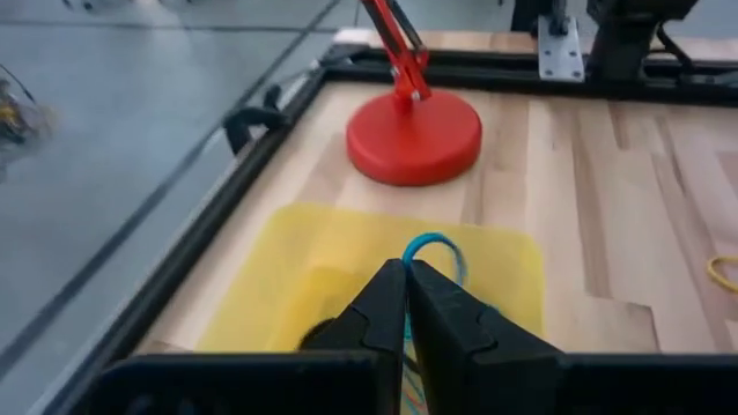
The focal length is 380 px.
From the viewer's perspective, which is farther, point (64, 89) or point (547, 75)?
point (64, 89)

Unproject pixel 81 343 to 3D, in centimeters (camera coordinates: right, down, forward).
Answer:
(-101.3, 48.1, 131.0)

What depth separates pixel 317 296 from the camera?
11.73 inches

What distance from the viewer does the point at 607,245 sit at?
30.4 centimetres

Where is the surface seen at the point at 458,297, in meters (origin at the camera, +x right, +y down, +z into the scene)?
(0.019, 0.019, 0.079)

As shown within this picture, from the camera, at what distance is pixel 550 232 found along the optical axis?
12.55 inches

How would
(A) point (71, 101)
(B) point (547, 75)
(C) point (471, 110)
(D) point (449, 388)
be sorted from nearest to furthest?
(D) point (449, 388), (C) point (471, 110), (B) point (547, 75), (A) point (71, 101)

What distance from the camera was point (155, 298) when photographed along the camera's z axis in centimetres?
29.6

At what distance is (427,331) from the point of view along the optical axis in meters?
0.08

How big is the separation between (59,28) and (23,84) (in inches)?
47.11

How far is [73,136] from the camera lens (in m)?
2.27

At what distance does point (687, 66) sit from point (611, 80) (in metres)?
0.08

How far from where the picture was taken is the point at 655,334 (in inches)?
9.88

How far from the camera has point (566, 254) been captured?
0.990 feet

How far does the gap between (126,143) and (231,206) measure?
7.366 ft

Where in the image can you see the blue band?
[436,247]

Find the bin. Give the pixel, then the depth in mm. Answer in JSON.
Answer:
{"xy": [288, 271], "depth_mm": 300}

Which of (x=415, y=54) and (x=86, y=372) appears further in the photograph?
(x=415, y=54)

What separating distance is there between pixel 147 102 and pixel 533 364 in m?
2.97
